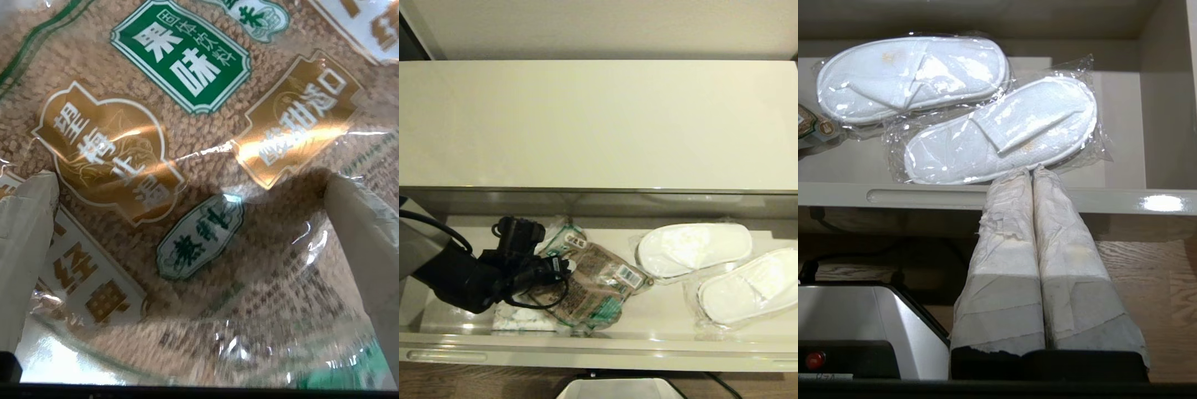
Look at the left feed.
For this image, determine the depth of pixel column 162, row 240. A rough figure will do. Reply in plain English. By my estimate, pixel column 162, row 240 is 130 mm from the camera.
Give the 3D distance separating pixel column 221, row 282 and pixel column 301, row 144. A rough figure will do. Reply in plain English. Pixel column 221, row 282 and pixel column 301, row 144 sit about 62 mm from each other.
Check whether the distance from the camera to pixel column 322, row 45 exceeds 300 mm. no
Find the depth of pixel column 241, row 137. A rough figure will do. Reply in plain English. From the viewpoint of this photo, pixel column 241, row 137 is 134 mm away.
